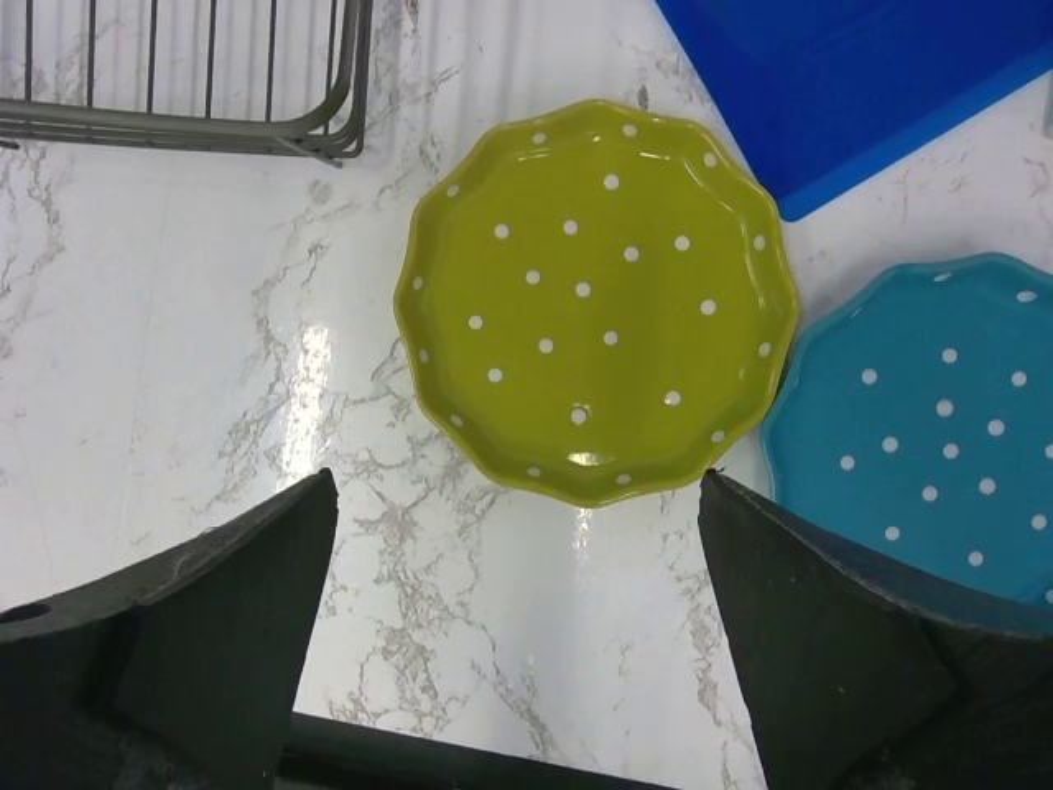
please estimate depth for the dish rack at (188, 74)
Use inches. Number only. 13.2
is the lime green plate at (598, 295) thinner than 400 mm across yes
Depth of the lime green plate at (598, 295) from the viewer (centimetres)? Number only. 32.7
